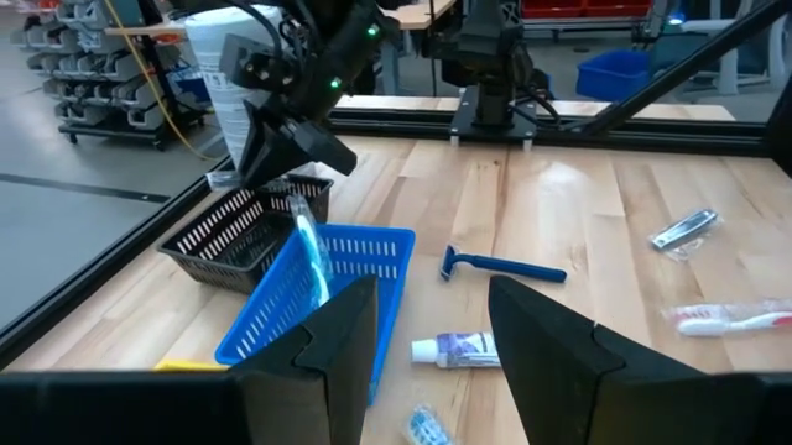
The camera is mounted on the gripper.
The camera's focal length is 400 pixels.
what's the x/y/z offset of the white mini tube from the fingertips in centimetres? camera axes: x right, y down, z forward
(3.1, 7.4, 19.0)

